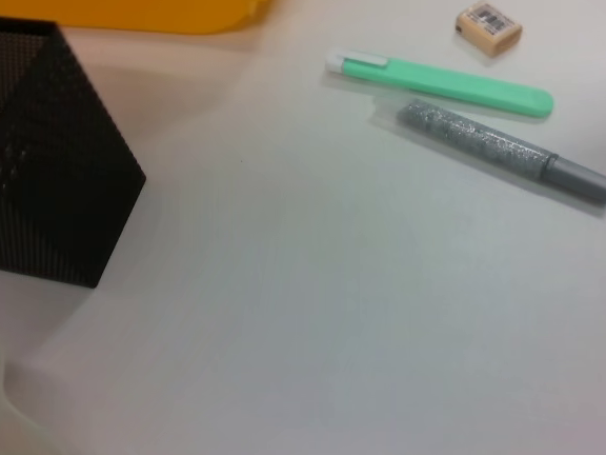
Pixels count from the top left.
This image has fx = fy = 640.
Let me check the distance from the surface at (1, 98) to the surface at (322, 363). Measure in mm.
204
how far away is the surface at (282, 88) from the camera in this shot
Measure in mm.
382
what depth is the surface at (1, 98) at
Measure in mm.
321
What's the as-the-crow-flies distance from the surface at (282, 88) to the surface at (80, 315) (mm)?
172
